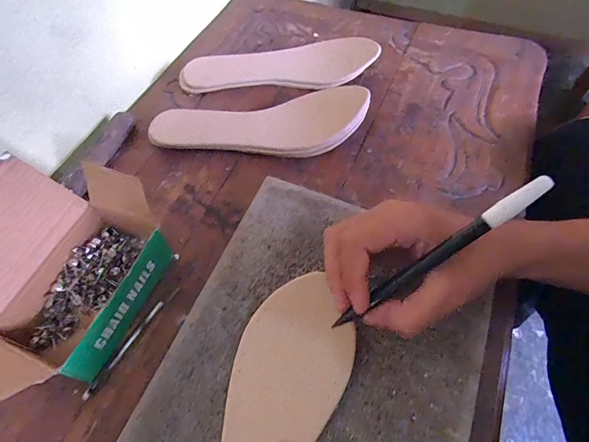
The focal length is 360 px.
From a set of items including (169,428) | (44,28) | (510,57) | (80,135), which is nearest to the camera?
(169,428)

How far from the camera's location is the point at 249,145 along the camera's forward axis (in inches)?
14.97

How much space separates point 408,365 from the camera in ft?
0.868

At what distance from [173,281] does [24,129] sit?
20.5cm

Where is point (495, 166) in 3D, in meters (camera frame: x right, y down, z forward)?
(0.212, -0.057, 0.381)

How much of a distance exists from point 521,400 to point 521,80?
53.7 centimetres

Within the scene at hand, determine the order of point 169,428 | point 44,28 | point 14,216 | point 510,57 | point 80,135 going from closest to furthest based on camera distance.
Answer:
1. point 169,428
2. point 14,216
3. point 44,28
4. point 80,135
5. point 510,57

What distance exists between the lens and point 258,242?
32.3 cm

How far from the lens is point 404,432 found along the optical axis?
24.3 centimetres

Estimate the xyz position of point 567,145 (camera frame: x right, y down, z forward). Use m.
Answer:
(0.284, -0.078, 0.376)

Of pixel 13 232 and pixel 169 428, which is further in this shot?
pixel 13 232

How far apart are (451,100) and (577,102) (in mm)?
858

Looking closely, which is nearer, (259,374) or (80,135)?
(259,374)

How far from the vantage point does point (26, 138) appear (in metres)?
0.344

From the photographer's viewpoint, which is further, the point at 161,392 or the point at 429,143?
the point at 429,143

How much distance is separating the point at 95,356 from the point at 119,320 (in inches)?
1.12

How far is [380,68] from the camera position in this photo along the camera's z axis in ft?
1.536

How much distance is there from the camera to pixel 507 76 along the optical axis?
45.8 centimetres

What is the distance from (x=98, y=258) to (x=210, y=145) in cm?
15.5

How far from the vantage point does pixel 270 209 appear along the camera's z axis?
340 millimetres

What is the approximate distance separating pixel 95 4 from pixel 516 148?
47.1 cm

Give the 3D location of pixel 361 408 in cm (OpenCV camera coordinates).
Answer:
(4.7, 13.1, 25.2)

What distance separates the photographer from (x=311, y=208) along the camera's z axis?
0.339m
